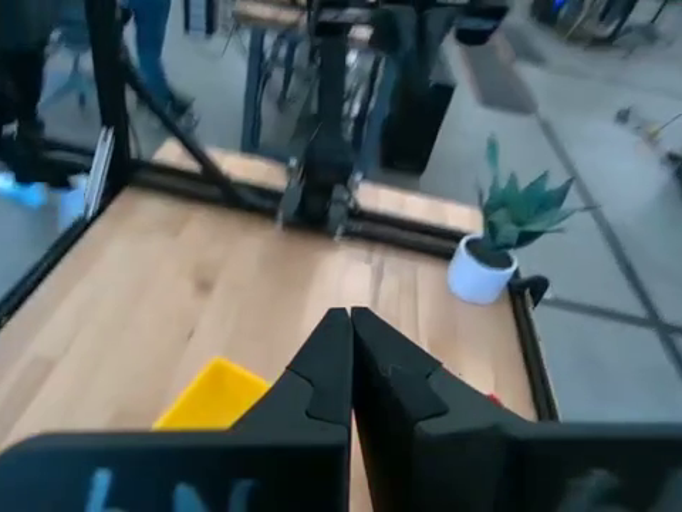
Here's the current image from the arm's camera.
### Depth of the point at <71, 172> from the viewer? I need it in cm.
81.9cm

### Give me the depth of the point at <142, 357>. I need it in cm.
57.7cm

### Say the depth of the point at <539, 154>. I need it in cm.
327.3cm

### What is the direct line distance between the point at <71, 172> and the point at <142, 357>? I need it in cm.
44.6cm

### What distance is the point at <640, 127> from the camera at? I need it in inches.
154.8in

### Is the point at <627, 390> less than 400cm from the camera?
Yes

